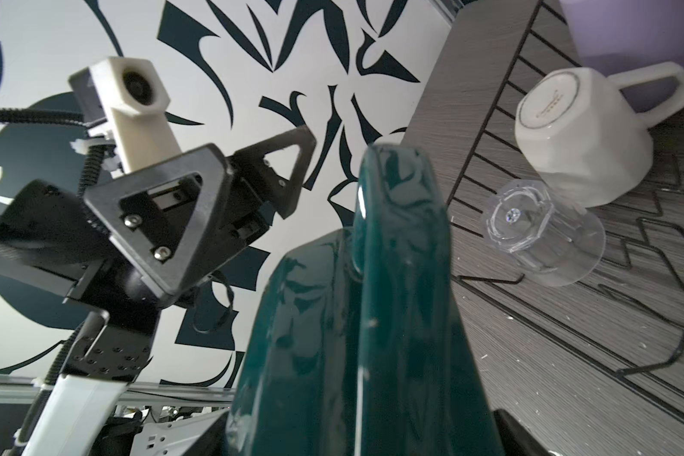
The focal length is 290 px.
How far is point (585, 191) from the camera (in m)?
0.262
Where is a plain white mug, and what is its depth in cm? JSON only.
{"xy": [584, 141], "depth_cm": 22.2}
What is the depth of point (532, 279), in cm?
33.5
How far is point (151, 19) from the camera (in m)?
0.443
